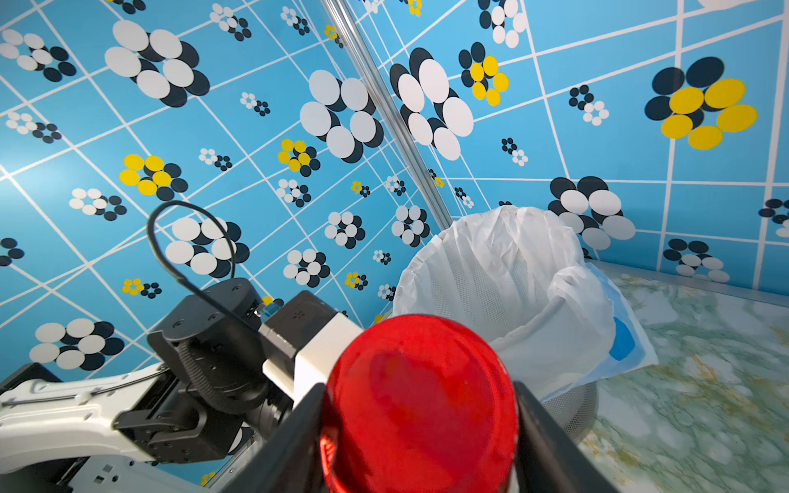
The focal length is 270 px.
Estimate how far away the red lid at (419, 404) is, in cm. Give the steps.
Real size ~ 5.7 cm
Edges: (324, 404), (515, 404)
Apparent size = 515 - 324 = 191 px
Depth = focal length * real size / apparent size = 270 * 5.7 / 191 = 8.1 cm
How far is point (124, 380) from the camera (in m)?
0.25
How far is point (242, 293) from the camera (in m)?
0.20
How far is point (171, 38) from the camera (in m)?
0.54
